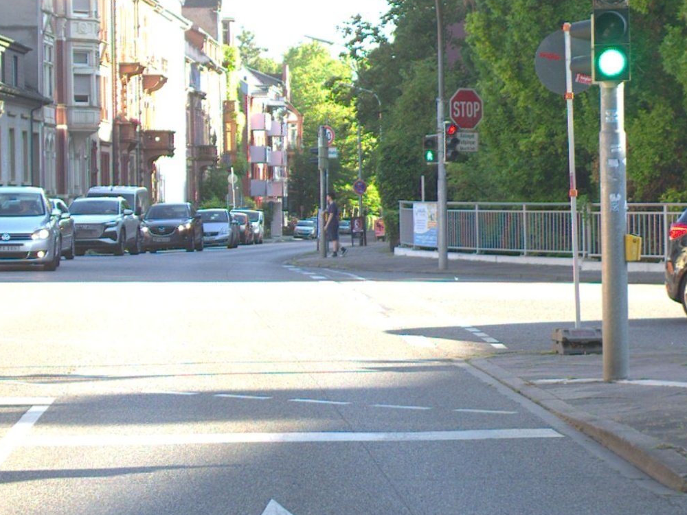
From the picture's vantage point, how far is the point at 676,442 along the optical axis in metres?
13.7

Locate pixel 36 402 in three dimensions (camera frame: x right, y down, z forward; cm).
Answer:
(-225, 106, 1729)

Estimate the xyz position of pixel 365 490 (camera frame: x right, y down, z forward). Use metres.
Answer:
(0.11, 1.20, 12.25)

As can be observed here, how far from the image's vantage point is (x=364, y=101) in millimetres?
76273

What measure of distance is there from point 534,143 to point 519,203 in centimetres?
454

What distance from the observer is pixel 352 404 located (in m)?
17.2

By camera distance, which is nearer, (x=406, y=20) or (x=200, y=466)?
(x=200, y=466)

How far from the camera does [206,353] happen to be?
869 inches

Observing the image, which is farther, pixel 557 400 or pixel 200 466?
pixel 557 400

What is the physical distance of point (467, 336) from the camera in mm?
24522

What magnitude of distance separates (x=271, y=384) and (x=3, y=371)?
9.28 feet

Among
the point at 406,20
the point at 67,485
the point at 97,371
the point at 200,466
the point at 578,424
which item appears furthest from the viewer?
the point at 406,20

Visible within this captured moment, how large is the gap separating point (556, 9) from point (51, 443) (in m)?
32.6

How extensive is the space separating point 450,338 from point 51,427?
9.08 m

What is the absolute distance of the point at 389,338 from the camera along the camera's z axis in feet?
79.6

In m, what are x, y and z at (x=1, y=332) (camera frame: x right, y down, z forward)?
(-3.63, 0.79, 24.94)

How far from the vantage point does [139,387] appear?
18626mm

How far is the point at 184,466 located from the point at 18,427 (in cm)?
260

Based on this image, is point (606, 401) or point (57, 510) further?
point (606, 401)

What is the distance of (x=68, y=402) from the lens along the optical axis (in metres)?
17.3

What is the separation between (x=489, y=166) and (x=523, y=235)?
2.07 m

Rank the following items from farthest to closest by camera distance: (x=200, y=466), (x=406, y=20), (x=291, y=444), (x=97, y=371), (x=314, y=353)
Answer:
1. (x=406, y=20)
2. (x=314, y=353)
3. (x=97, y=371)
4. (x=291, y=444)
5. (x=200, y=466)

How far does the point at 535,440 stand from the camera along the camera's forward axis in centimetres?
1453
